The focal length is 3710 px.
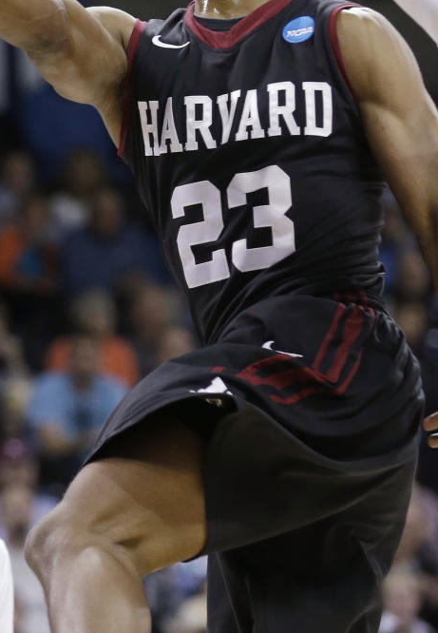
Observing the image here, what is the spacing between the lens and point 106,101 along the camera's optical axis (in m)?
9.02

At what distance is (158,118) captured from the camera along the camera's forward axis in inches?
343

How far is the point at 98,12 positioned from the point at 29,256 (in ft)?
50.3

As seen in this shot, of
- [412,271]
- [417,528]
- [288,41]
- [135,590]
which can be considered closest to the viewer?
[135,590]

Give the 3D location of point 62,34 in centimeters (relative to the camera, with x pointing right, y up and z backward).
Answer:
(-37, 66, -867)

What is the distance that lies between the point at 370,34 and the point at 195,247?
25.0 inches

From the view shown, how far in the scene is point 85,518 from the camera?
7.30 m

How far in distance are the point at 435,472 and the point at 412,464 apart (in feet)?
45.7

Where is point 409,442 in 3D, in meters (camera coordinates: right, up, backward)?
(0.43, -0.28, -8.35)

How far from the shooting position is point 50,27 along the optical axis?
862 cm

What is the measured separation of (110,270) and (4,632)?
14064 millimetres

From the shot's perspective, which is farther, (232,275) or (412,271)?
(412,271)

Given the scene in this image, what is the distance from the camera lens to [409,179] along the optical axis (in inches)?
326

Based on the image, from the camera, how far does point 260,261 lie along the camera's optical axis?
834 cm

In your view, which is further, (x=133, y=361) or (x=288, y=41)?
(x=133, y=361)

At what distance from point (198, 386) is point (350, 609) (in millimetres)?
1060

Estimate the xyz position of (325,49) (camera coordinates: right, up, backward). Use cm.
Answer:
(25, 62, -861)

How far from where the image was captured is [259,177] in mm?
8417

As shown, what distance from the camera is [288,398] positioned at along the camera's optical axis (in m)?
7.84

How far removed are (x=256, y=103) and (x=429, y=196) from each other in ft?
1.69

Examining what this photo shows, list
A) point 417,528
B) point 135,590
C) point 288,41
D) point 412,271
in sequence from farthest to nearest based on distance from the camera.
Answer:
1. point 412,271
2. point 417,528
3. point 288,41
4. point 135,590

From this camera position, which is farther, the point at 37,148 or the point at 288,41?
the point at 37,148

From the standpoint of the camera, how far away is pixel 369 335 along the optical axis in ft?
27.2
